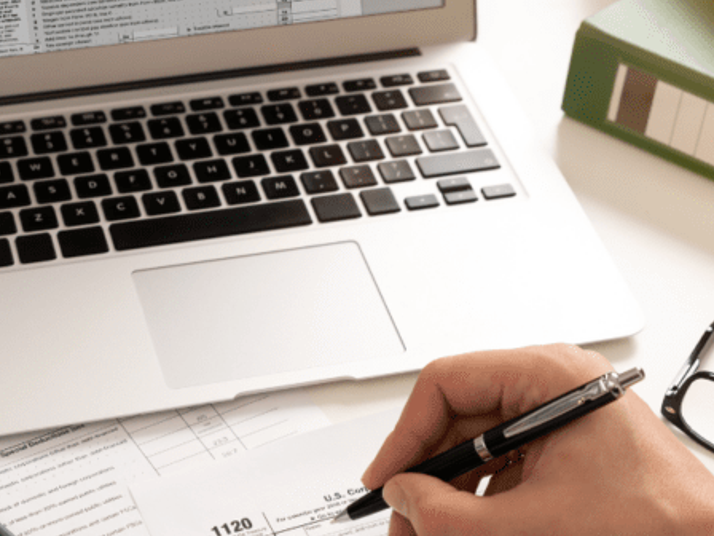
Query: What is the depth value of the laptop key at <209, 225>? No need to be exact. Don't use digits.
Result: Seven hundred fifty-seven millimetres
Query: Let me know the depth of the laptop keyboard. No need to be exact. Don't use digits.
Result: Seven hundred eighty-three millimetres
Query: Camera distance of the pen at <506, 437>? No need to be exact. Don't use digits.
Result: Six hundred eighteen millimetres
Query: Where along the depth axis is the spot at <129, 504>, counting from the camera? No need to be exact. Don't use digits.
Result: Six hundred fifty-seven millimetres
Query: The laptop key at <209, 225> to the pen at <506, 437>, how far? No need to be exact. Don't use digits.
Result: Two hundred three millimetres
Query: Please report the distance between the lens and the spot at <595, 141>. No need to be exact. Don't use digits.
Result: Eight hundred forty-five millimetres
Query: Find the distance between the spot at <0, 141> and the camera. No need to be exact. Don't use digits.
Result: Seven hundred eighty-five millimetres
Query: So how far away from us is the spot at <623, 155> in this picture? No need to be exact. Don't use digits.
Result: Eight hundred thirty-seven millimetres
